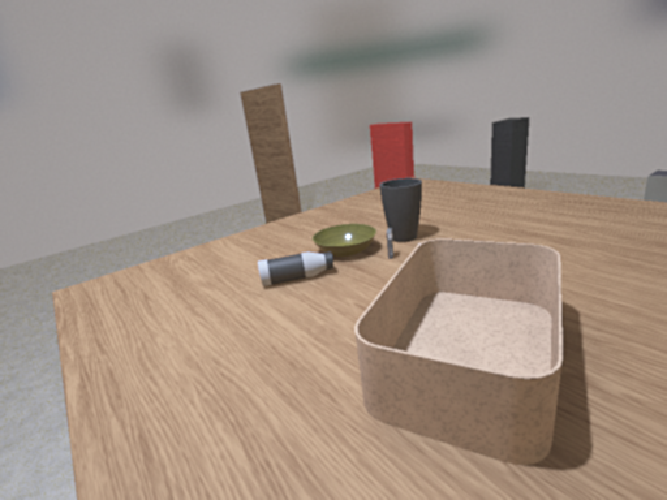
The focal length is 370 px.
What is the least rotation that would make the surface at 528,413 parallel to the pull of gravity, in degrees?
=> 0°
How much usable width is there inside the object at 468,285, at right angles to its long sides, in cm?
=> 16.1 centimetres
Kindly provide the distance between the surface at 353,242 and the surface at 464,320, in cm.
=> 33.9 centimetres
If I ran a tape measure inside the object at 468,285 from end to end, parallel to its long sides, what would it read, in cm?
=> 24.9 centimetres
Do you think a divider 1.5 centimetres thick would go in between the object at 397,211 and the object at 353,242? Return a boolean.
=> true
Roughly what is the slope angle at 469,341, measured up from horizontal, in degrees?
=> 0°
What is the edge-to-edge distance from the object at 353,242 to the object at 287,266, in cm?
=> 2.0 centimetres
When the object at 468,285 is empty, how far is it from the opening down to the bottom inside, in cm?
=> 8.3 centimetres
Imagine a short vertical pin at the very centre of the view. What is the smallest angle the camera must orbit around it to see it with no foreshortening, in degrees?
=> 22°
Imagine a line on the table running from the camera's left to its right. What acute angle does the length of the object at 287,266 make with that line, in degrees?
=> 11°
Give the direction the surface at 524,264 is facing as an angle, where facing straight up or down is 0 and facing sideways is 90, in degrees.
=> 90°
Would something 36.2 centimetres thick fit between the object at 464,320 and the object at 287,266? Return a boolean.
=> false
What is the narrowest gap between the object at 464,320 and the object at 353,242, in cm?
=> 17.5 centimetres
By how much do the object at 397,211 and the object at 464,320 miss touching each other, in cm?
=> 19.9 centimetres
